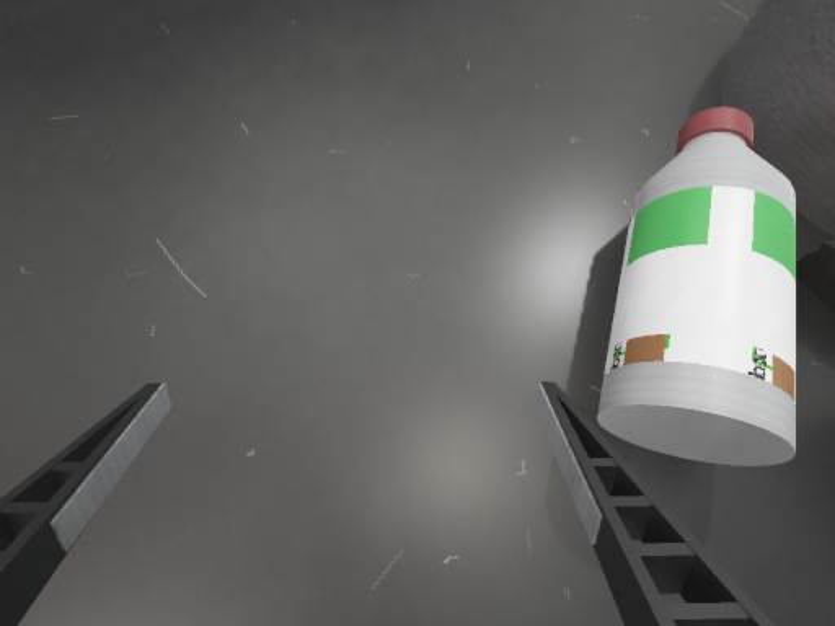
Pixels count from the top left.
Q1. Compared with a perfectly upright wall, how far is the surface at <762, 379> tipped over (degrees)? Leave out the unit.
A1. 79

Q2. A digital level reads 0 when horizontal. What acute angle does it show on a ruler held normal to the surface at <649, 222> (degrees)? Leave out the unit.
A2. 22

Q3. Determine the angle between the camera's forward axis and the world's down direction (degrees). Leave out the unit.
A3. 24

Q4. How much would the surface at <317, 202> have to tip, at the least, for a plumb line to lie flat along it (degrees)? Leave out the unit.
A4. 90

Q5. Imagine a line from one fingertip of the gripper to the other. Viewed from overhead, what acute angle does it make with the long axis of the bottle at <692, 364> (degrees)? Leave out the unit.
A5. 71

